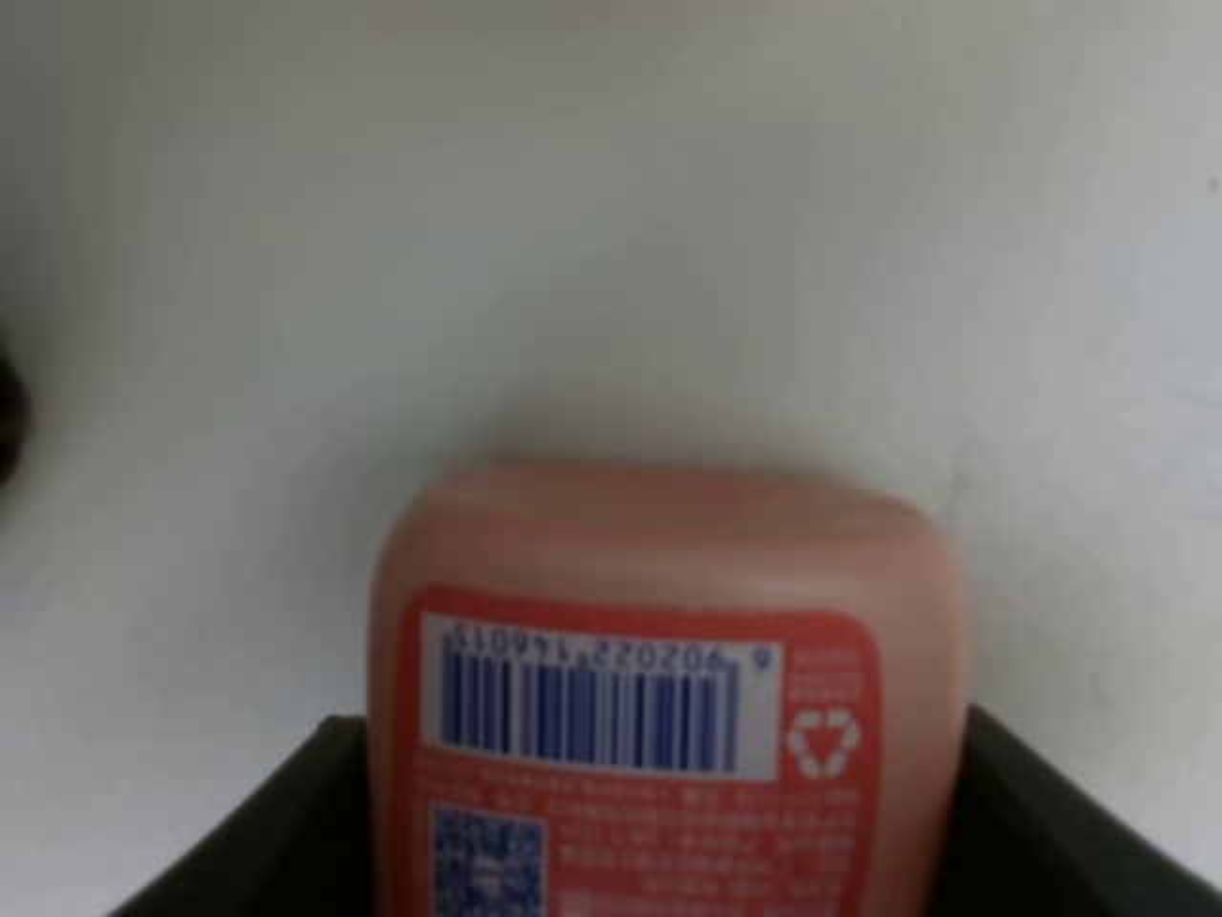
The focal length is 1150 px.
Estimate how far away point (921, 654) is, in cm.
9.7
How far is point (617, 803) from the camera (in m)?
0.094
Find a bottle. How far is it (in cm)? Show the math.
Location: (669, 688)
Opposite edges: (371, 689), (965, 689)
Size in pixels = 965 - 371 = 594 px
True size: about 5.2 cm
Distance = focal length * true size / size in pixels = 1150 * 5.2 / 594 = 10.1 cm
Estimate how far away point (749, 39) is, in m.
0.113
